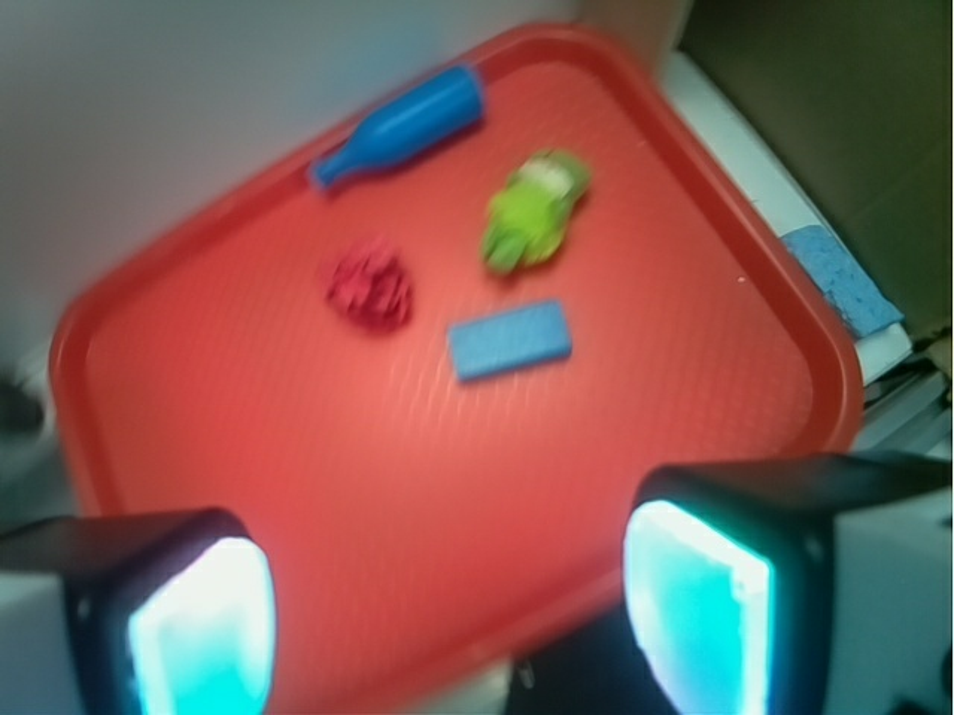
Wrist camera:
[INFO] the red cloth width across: 4 centimetres.
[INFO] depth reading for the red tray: 26 centimetres.
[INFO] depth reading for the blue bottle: 28 centimetres.
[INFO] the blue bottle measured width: 3 centimetres.
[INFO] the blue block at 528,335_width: 3 centimetres.
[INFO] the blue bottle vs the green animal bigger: The blue bottle.
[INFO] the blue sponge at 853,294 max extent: 7 centimetres.
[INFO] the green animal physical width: 4 centimetres.
